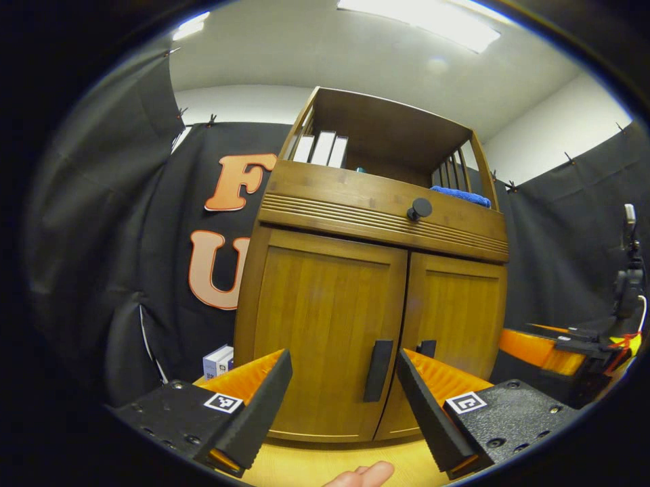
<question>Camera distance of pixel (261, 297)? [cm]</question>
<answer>32.7</answer>
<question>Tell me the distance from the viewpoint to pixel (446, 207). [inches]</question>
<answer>15.8</answer>
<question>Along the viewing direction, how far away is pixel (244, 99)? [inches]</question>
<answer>62.0</answer>
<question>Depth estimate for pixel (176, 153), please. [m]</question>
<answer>0.788</answer>
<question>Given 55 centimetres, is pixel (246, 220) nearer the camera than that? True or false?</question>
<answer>false</answer>
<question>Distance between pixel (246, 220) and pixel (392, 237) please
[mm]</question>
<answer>602</answer>
